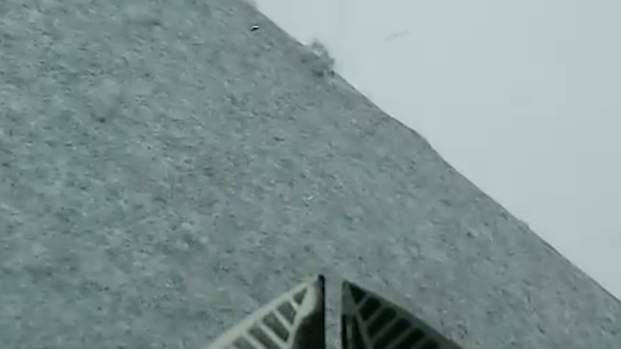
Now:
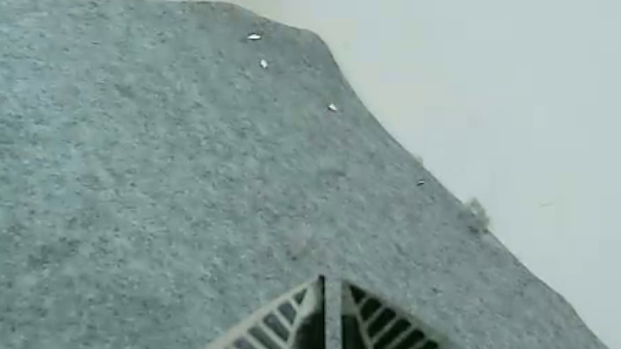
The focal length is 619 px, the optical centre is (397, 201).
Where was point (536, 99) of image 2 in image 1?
out of view
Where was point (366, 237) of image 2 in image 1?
[191, 90]
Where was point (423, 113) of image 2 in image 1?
out of view
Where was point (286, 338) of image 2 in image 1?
on the gripper
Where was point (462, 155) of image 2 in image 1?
out of view
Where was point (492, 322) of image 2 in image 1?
[342, 164]
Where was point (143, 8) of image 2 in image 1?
out of view
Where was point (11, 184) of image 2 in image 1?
out of view
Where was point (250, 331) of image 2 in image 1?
on the gripper
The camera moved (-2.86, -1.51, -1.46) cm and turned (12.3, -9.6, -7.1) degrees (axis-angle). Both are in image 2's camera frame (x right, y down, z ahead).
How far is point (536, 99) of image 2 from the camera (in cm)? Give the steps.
Match in image 1: out of view, so can't triangulate
Depth by eye ≈ 48.4 cm
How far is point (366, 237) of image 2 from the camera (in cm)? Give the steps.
Match in image 1: (191, 90)
Lens distortion: small
Without the rotation = (191, 90) rotated by (-12.3, 9.6, 7.1) degrees = (310, 209)
Shift in x = 310 - 366 = -56 px
Pixels from centre = 310 - 397 = -87 px
Depth = (focal length · move right - pixels from centre · move ahead) / shift = (619 · (-2.86) - (-87) · (-1.46)) / (-56) = (-1770.34 - 127.02) / (-56) = -1897.36 / (-56) = 33.9 cm
